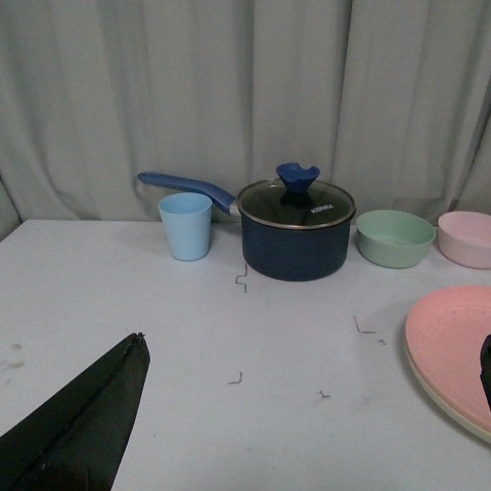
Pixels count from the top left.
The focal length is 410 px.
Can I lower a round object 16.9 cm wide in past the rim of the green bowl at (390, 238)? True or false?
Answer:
False
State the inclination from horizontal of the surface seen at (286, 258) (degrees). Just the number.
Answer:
82
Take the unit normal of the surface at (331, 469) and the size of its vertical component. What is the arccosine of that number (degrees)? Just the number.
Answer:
0
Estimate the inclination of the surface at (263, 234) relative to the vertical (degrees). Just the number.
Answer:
7
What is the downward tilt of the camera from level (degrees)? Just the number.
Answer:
30
